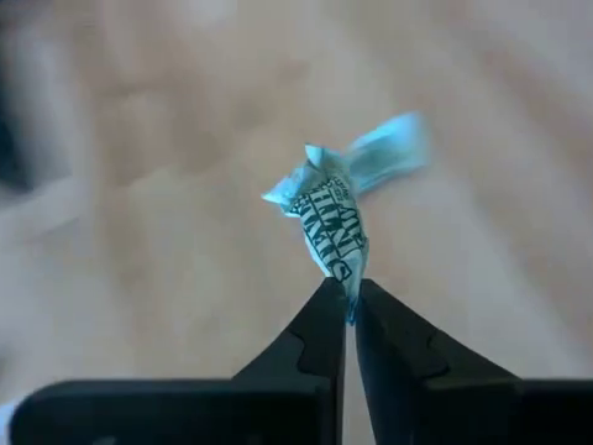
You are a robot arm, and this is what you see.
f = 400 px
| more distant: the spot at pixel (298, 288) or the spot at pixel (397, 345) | The spot at pixel (298, 288). |
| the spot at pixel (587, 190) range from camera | 179 millimeters. |
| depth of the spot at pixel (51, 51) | 330 millimeters. |
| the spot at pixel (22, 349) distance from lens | 234 millimeters. |
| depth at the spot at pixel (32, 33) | 345 millimeters. |
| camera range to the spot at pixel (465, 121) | 208 millimeters. |
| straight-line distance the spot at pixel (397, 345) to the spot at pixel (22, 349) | 246 millimeters. |
